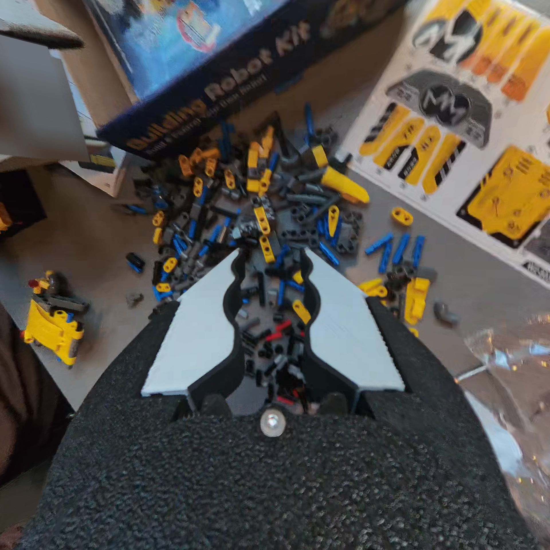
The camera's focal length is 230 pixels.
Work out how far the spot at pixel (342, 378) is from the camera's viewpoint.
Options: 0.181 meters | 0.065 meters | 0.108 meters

0.065 meters

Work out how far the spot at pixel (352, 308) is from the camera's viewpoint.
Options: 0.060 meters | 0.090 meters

0.090 meters

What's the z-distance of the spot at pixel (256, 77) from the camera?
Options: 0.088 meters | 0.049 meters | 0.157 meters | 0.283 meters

0.157 meters

